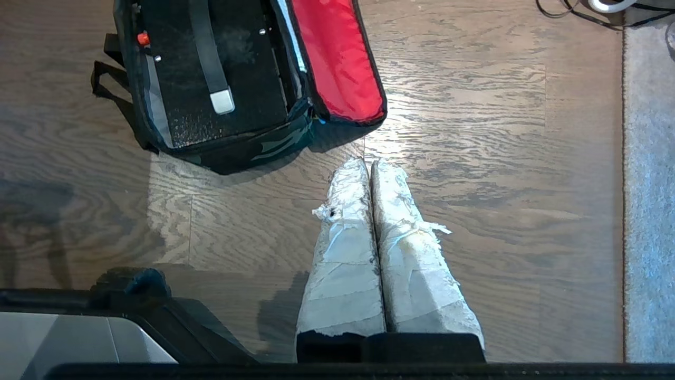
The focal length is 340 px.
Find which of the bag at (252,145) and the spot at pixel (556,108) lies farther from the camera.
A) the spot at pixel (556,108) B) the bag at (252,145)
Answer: A
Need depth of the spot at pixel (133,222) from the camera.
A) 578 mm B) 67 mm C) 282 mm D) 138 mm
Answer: A
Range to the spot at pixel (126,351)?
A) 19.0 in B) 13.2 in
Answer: B
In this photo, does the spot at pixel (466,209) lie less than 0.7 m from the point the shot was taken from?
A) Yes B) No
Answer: A
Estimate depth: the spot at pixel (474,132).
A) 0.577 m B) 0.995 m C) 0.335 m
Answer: A
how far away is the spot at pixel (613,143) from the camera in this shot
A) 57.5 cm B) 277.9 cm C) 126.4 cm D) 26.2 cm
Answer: A
